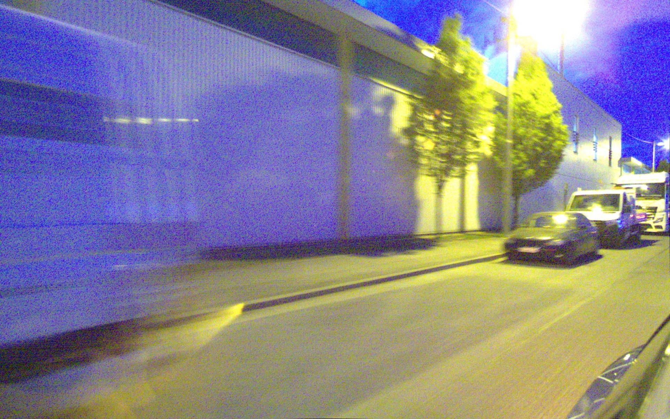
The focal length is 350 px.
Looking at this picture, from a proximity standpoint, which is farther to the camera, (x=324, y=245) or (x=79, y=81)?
(x=324, y=245)

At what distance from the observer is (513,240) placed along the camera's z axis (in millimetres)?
10104

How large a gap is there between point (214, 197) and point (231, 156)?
1.18 meters

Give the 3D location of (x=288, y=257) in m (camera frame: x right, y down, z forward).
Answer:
(-1.04, 1.26, 8.67)

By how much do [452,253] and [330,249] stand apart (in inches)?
146

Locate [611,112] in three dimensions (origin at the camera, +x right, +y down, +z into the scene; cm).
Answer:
(3073, -973, 3787)

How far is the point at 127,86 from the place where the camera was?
2266 mm

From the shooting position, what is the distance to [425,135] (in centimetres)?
1301

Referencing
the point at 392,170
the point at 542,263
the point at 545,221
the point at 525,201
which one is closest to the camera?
the point at 542,263

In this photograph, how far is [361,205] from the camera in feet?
41.8

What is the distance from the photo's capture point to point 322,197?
11506mm

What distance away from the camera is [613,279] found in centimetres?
736

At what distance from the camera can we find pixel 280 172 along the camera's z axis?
412 inches

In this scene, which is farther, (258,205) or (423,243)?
(423,243)

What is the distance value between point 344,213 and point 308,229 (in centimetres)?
156

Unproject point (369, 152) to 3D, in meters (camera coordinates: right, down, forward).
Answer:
(1.47, -1.93, 12.97)

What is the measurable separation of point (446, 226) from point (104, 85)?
1598cm

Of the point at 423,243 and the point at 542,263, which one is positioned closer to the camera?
the point at 542,263

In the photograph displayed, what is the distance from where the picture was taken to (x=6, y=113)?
1.84 m

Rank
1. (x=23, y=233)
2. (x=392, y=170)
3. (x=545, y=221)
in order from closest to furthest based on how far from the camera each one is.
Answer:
1. (x=23, y=233)
2. (x=545, y=221)
3. (x=392, y=170)

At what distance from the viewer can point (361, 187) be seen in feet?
41.7

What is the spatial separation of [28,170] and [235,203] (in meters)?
7.70

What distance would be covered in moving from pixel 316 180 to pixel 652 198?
21.3 meters
